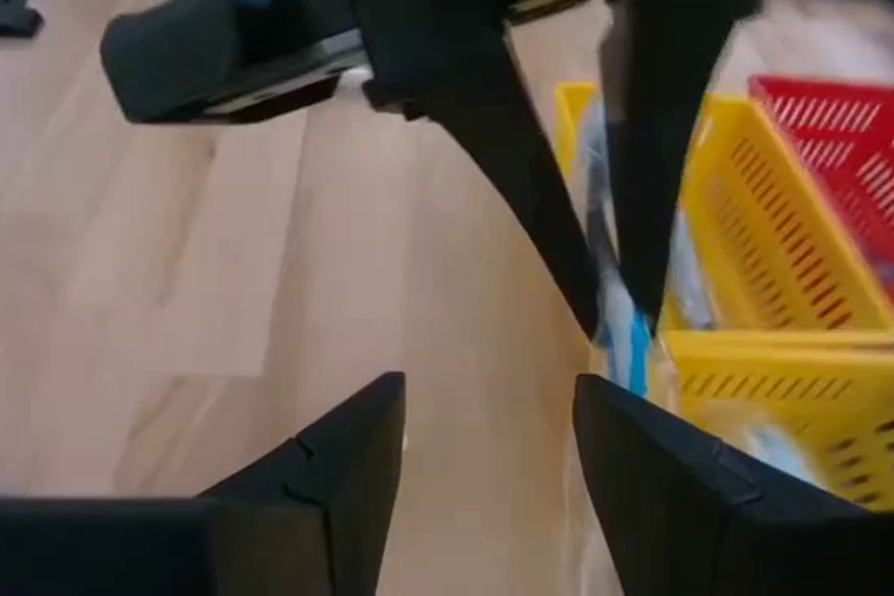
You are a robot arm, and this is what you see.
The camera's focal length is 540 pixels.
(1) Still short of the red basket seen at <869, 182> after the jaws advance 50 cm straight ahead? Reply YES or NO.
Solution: NO
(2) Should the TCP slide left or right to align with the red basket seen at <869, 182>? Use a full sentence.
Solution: For alignment with the red basket seen at <869, 182>, the direction of travel is right.
